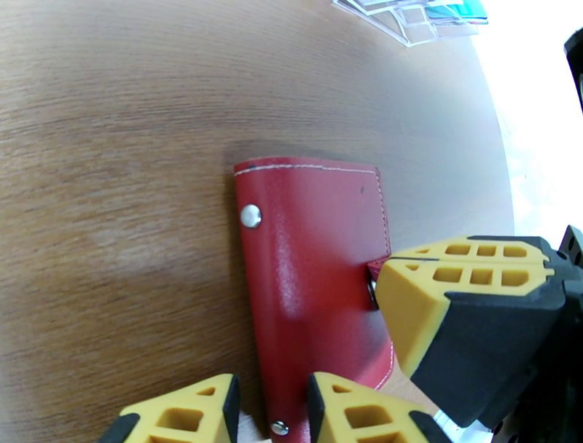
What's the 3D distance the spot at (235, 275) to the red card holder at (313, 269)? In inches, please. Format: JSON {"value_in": 1.0}
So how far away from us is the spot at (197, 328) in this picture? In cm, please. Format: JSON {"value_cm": 8.7}
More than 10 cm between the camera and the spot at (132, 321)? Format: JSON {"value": false}
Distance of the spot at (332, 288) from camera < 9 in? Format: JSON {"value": true}
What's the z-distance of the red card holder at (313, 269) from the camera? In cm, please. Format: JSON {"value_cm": 9.5}
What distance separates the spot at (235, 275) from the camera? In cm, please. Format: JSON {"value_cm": 9.6}
